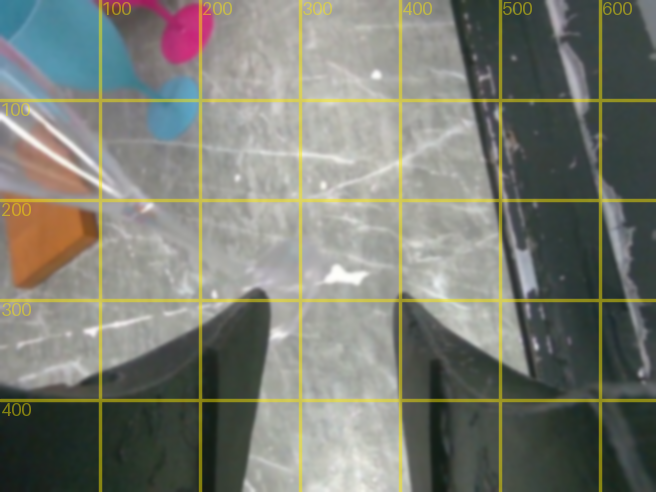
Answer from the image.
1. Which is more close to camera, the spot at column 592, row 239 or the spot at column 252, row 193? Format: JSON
{"answer": "spot at column 592, row 239"}
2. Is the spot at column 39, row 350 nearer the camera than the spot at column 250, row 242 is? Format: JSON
{"answer": false}
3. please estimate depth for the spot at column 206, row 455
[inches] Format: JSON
{"answer_in": 3.4}
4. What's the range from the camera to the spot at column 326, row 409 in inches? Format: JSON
{"answer_in": 13.4}
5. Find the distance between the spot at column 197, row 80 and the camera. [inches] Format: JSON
{"answer_in": 19.0}
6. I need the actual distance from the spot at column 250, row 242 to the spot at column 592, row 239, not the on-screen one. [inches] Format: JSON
{"answer_in": 10.7}
